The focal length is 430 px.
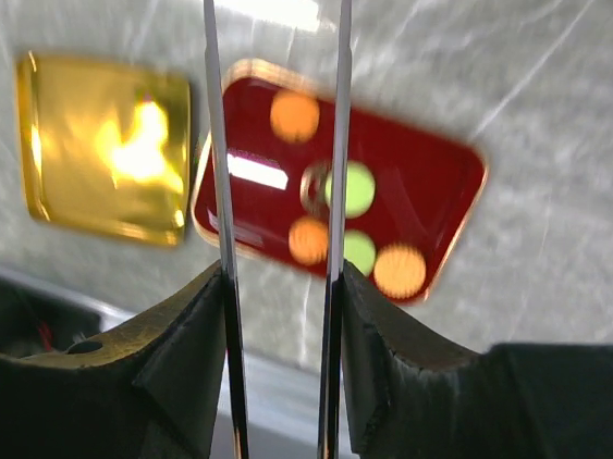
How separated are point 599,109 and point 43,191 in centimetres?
53.2

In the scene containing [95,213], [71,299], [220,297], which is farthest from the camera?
[71,299]

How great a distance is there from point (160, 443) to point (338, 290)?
0.209ft

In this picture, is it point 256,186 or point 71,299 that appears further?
point 71,299

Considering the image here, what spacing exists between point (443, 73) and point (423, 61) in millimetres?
20

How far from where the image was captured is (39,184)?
1.451ft

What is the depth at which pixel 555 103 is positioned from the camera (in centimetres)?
35.1

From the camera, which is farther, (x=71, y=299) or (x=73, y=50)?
(x=71, y=299)

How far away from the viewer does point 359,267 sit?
0.41 meters

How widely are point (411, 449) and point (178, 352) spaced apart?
47 millimetres

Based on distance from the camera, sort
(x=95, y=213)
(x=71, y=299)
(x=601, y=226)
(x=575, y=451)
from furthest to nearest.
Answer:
1. (x=71, y=299)
2. (x=95, y=213)
3. (x=601, y=226)
4. (x=575, y=451)

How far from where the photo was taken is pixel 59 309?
49.0cm

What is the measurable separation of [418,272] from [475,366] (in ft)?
1.25

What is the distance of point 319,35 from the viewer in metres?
0.36

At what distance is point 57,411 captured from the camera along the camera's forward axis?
0.05 m

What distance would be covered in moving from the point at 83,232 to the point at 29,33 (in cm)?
20.1

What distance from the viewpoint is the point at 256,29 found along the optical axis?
0.36m

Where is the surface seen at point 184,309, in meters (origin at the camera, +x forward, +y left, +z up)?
(0.098, 0.028, -0.018)

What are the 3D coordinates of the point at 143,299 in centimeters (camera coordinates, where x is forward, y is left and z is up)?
(47.8, 18.3, -7.9)

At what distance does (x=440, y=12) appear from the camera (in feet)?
1.11

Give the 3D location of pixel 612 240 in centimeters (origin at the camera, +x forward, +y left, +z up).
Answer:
(38.3, -27.3, -1.0)

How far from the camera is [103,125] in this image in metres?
0.41

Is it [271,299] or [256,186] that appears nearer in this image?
[256,186]
